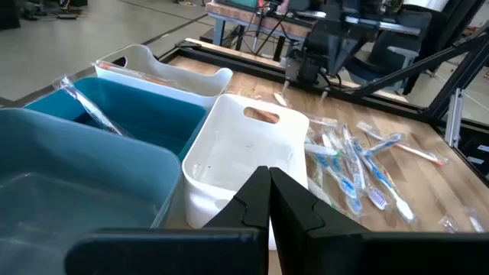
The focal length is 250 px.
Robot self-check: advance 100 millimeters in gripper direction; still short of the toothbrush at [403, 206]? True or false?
True.

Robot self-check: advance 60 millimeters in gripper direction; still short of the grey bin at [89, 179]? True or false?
True.

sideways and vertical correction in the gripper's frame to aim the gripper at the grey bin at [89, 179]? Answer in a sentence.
The in-plane displacement from the gripper axis to the grey bin at [89, 179] amounts to 191 millimeters to the left and 84 millimeters down.

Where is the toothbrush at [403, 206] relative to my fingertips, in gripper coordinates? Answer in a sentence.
In the gripper frame, the offset from the fingertips to the toothbrush at [403, 206] is 222 millimeters to the right, 162 millimeters down and 212 millimeters forward.

